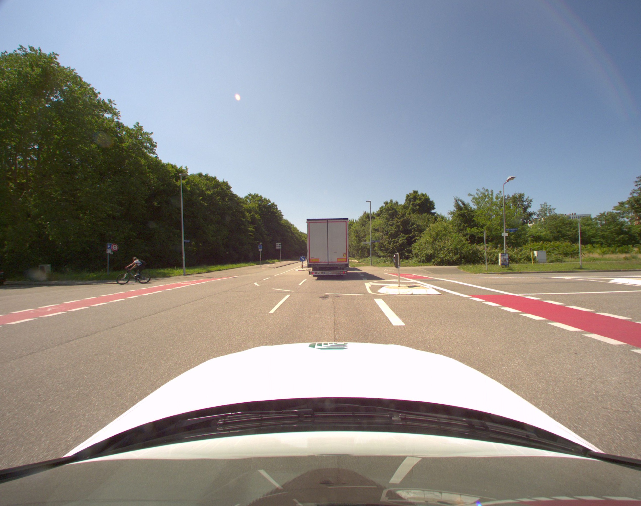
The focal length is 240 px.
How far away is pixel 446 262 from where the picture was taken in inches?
986

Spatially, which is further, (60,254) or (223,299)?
(60,254)

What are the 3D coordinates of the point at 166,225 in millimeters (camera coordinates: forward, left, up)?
(37356, 24628, 4002)

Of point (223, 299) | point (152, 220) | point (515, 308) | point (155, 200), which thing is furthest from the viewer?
point (155, 200)

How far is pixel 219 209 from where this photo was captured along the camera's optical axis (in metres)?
42.1

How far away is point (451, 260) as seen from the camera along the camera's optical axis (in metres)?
24.4

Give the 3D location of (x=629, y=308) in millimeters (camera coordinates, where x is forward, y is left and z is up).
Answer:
(5876, -7473, -1384)

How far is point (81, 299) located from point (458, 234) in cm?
2908

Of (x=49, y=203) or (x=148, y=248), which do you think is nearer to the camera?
(x=49, y=203)

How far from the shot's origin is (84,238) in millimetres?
24415

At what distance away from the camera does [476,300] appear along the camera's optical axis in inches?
290

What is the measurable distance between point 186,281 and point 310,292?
1142 cm

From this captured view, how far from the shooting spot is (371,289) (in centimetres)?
1013

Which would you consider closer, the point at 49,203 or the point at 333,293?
the point at 333,293

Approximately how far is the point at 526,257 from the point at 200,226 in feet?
135

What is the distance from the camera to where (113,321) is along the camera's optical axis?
19.4 ft

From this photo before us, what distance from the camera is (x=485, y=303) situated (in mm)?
6827

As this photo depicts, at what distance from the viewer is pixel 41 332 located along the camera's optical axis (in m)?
5.06

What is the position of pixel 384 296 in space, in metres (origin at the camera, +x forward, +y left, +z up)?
(8.52, -2.12, -1.56)

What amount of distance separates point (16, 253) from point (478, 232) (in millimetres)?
47348

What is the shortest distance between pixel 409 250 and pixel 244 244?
102 feet

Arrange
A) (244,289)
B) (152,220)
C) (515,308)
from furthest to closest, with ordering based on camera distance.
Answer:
(152,220) > (244,289) > (515,308)

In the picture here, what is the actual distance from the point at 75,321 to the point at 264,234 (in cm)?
5727
